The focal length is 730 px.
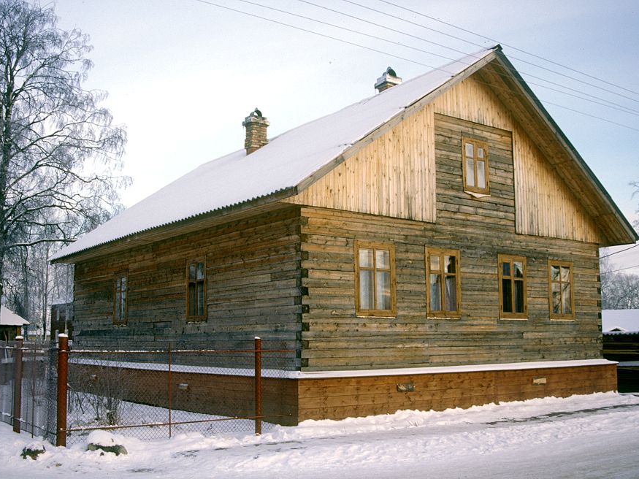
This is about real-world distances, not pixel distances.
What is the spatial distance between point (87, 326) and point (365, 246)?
12.5 m

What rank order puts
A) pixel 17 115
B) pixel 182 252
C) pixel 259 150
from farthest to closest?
pixel 17 115 → pixel 259 150 → pixel 182 252

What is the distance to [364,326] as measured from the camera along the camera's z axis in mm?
15787

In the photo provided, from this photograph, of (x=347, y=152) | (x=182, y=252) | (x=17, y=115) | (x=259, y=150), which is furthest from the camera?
(x=17, y=115)

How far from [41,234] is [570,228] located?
2112 centimetres

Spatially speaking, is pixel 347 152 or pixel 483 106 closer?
pixel 347 152

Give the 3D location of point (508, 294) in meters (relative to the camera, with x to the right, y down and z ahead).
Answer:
(5.04, 1.47, 19.48)

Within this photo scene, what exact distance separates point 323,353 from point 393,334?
6.91 ft

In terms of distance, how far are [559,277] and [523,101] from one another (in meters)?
5.25

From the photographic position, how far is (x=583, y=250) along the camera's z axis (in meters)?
21.8

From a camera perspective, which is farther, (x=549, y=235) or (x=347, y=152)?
(x=549, y=235)

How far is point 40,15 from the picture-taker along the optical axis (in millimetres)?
29454

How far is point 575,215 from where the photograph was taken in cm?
2142

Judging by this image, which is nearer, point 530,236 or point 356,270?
point 356,270

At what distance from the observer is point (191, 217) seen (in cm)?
1652

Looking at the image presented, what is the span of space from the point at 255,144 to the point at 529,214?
8.94m

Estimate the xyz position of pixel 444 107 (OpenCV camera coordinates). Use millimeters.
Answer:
(3132, -3307, 18314)

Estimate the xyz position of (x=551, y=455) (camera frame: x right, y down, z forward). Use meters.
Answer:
(3.60, 3.36, 11.33)

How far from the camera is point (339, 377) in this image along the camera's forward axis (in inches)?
590

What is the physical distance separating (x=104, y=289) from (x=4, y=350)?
28.2 ft

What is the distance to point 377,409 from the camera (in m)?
15.6

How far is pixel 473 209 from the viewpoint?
18.7 meters

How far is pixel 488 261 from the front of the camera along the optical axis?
18946 millimetres
